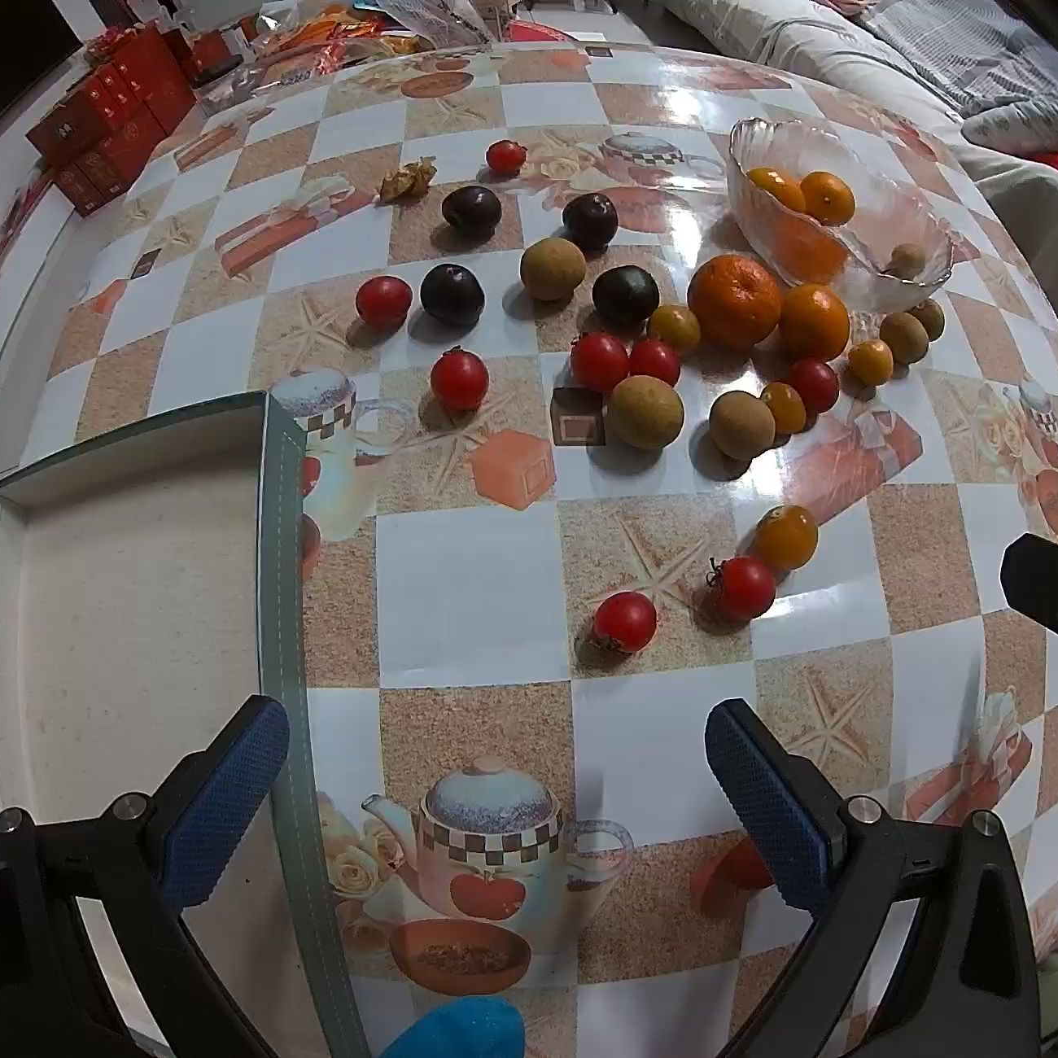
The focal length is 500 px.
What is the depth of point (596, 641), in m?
0.17
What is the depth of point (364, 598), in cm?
17.6
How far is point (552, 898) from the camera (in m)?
0.15
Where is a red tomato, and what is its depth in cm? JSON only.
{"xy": [653, 358], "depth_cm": 16.7}
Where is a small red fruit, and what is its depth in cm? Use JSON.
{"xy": [627, 615], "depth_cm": 15.0}
